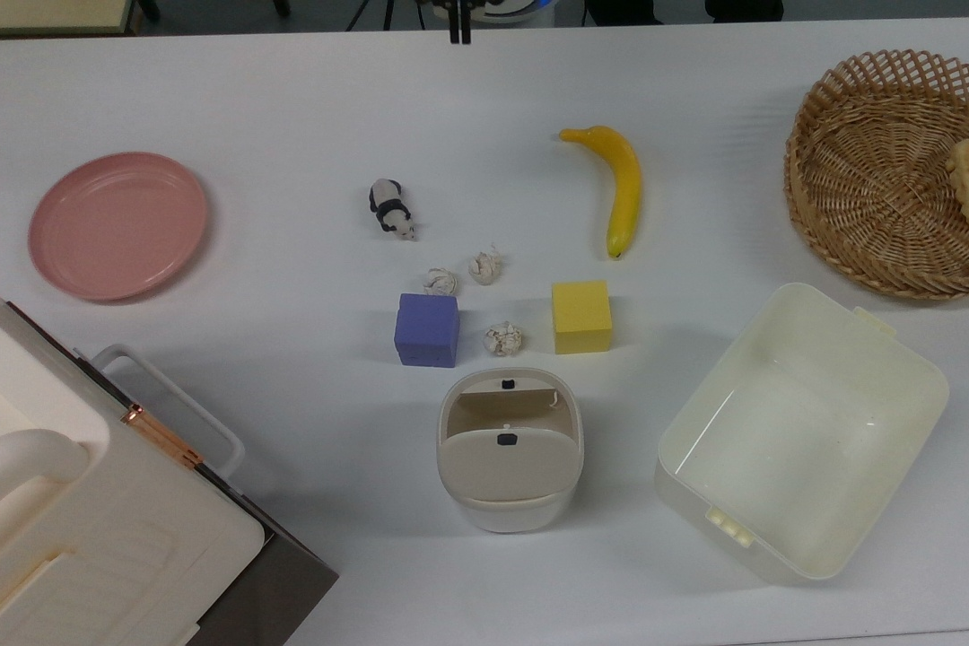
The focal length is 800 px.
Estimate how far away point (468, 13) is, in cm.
62.8
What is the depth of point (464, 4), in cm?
61.4
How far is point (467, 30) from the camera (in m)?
0.65
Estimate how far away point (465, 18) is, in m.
0.63
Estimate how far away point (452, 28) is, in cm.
63.7
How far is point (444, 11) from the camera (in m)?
0.62
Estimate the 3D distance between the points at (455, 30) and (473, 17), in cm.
1.8
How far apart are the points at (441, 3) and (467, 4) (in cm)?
2.0
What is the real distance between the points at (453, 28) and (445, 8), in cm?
2.2
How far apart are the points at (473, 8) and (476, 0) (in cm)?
0.9
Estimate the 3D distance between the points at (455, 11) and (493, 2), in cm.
3.1
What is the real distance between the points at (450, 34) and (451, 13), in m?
0.02
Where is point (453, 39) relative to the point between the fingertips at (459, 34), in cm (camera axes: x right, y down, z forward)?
-0.4, 0.7, -1.0
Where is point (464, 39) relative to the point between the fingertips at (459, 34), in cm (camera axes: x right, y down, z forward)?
0.5, 0.8, -0.9
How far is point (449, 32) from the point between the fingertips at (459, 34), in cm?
1.3
